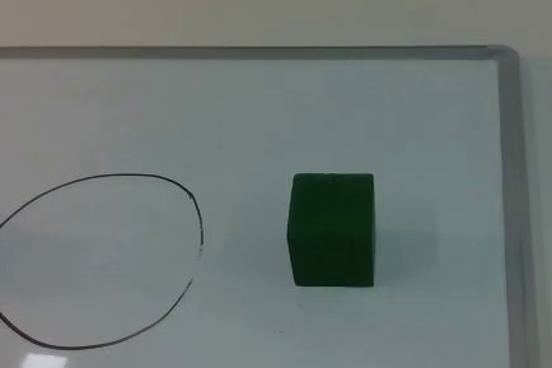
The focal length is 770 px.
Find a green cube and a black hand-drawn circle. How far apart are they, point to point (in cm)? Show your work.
Green cube: pixel (332, 213), depth ≈ 43.7 cm
Black hand-drawn circle: pixel (6, 321), depth ≈ 47.4 cm
Difference in the image plane ≈ 20.8 cm
Depth difference = 47.4 - 43.7 = 3.7 cm
Straight-line distance = √(difference in the image plane² + depth difference²) = √(20.8² + 3.7²) = 21.1 cm
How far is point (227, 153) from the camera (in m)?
0.55
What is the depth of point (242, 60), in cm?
62.2
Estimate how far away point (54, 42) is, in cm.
66.9
